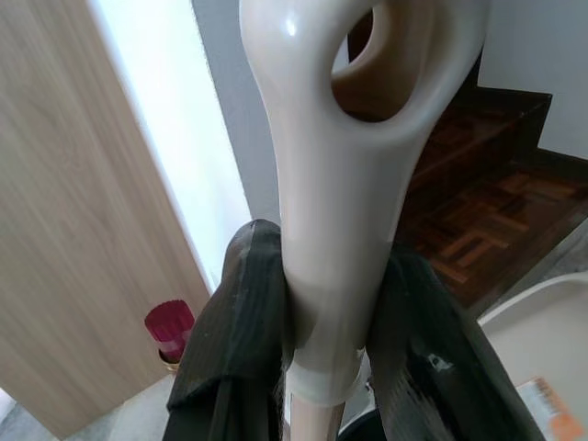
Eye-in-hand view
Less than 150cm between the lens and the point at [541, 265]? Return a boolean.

true

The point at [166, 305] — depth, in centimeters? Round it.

78cm

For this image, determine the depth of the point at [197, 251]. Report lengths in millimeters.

817mm

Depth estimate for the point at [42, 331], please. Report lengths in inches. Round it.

31in

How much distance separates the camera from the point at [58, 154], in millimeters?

671mm

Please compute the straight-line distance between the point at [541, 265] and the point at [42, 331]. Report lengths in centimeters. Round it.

123cm

